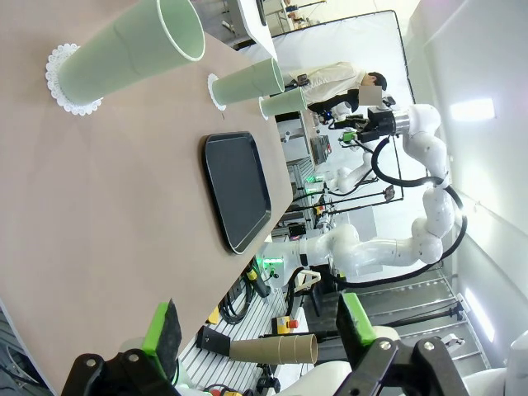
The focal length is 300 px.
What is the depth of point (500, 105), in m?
2.003
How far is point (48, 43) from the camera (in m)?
0.244
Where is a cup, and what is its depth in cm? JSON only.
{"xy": [157, 37], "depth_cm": 21.6}
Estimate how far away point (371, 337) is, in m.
0.095
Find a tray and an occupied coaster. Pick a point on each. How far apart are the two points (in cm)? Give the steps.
Tray: at (232, 160), depth ≈ 70.5 cm
Occupied coaster: at (61, 53), depth ≈ 26.4 cm
Difference across the image ≈ 18.2 cm
Depth difference = 70.5 - 26.4 = 44.1 cm
Straight-line distance = √(difference across the image² + depth difference²) = √(18.2² + 44.1²) = 47.7 cm
